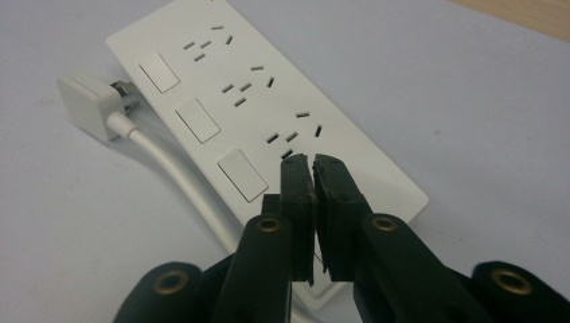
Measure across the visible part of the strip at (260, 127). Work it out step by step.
True size: about 8.4 cm
Edges: (208, 180), (307, 81)
Apparent size = sqrt((307 - 208)^2 + (180 - 81)^2) = 140 px
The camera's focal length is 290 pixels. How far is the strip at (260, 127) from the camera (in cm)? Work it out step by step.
Depth = focal length * true size / apparent size = 290 * 8.4 / 140 = 17.4 cm
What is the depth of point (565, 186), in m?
0.182
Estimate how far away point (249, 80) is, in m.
0.181
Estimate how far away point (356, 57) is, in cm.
21.7
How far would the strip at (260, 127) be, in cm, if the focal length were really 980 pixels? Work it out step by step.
Depth = focal length * true size / apparent size = 980 * 8.4 / 140 = 58.8 cm
